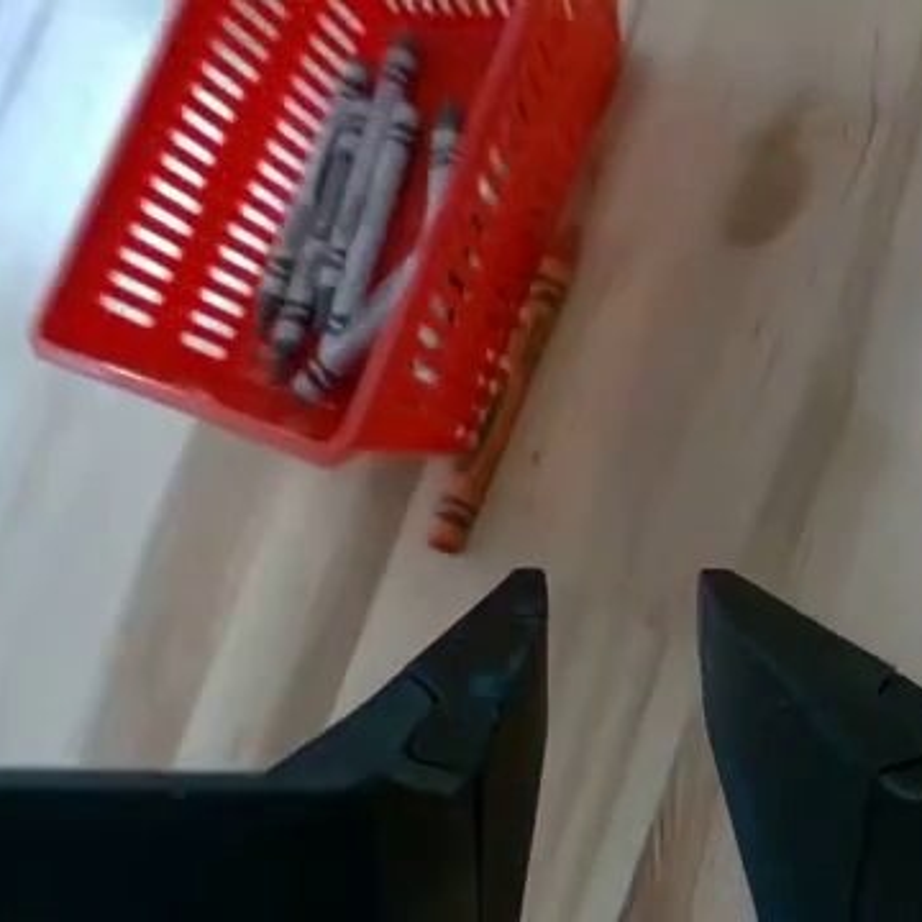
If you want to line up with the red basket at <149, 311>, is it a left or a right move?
Confirmed: left.
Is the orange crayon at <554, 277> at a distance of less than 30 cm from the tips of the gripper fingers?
yep
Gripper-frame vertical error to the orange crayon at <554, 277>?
It's 2.9 cm up.
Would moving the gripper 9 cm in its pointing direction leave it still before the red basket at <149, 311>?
yep
